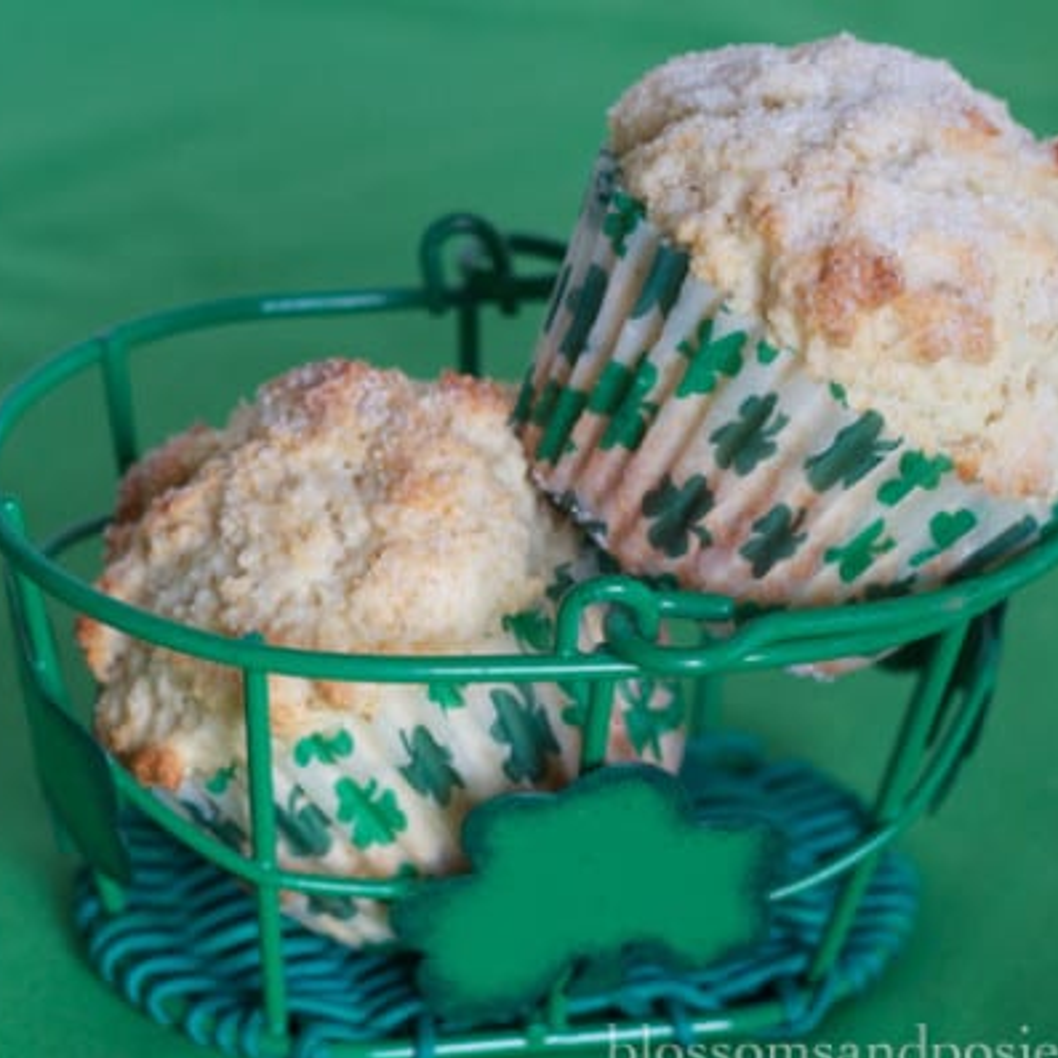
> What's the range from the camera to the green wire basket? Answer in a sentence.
It's roughly 36.2 cm from the lens.
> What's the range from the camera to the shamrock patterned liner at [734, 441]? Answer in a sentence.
It's roughly 33.4 cm from the lens.
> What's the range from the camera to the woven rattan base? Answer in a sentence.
It's roughly 36.2 cm from the lens.
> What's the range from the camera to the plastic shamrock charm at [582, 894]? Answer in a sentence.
It's roughly 33.7 cm from the lens.
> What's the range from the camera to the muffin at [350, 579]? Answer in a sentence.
It's roughly 33.4 cm from the lens.
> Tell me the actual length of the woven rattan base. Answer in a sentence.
I'd guess 10.8 cm.
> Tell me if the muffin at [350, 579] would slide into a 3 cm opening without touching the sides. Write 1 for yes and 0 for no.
0
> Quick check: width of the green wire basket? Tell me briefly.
Maybe 12.1 cm.
